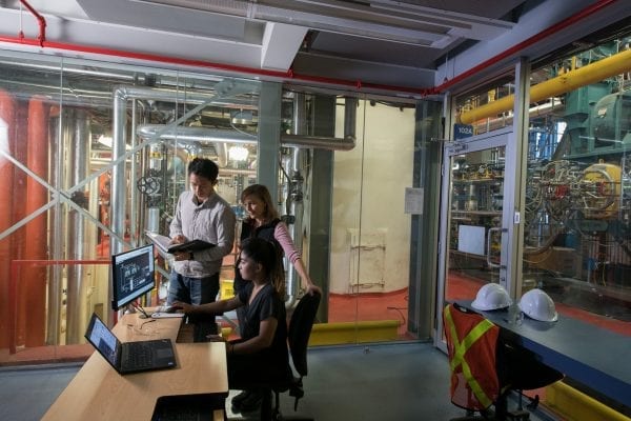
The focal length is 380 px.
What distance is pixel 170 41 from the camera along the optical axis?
2896 mm

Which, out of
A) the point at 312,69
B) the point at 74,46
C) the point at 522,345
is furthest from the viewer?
the point at 312,69

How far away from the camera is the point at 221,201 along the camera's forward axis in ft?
7.66

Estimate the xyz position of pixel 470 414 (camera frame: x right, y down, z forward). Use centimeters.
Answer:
(97, 127, 234)

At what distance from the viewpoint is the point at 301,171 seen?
11.9ft

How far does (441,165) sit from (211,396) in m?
3.00

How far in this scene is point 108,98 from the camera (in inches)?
127

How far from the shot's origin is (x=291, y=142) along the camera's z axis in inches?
132

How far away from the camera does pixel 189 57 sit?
2.96m

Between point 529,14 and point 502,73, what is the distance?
532mm

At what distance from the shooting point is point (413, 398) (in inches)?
104

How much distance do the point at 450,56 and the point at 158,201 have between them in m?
2.89

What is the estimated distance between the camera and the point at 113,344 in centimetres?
146

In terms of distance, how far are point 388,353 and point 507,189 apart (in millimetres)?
1764

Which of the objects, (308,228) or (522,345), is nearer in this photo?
(522,345)

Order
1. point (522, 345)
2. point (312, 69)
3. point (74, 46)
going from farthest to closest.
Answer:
point (312, 69) → point (74, 46) → point (522, 345)

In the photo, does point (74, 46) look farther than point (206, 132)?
No

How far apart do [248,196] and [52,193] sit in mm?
1814

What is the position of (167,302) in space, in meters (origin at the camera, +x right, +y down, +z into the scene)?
(-0.91, 0.57, 2.31)

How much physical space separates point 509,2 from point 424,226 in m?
2.07

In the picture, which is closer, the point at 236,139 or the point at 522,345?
the point at 522,345

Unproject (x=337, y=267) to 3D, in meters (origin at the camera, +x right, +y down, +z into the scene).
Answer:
(0.23, 0.61, 3.98)

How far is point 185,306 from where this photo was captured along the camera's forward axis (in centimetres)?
205
